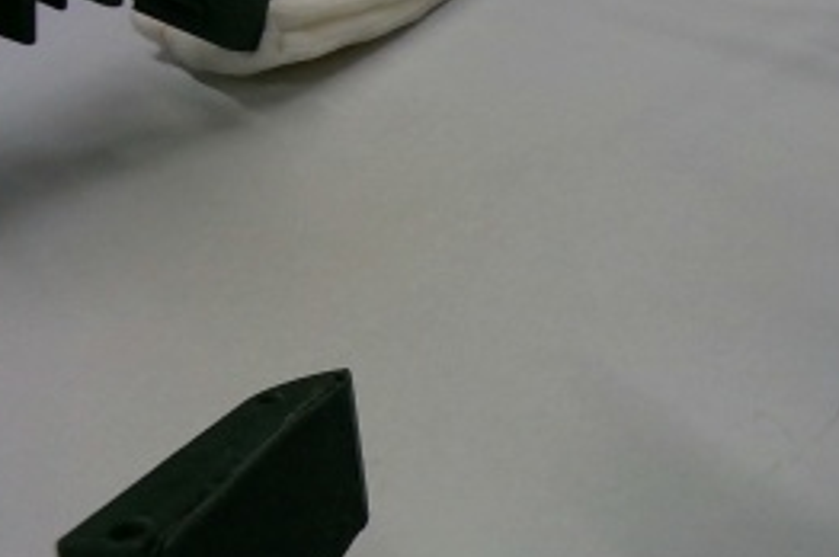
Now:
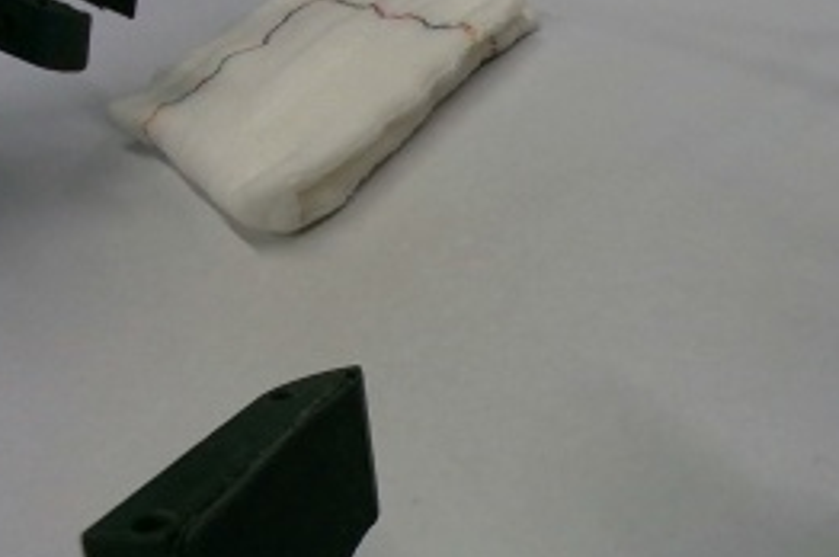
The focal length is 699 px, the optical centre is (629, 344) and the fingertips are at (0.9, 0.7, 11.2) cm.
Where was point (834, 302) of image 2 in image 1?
[795, 273]
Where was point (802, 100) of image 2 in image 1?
[761, 72]
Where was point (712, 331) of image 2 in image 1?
[676, 303]
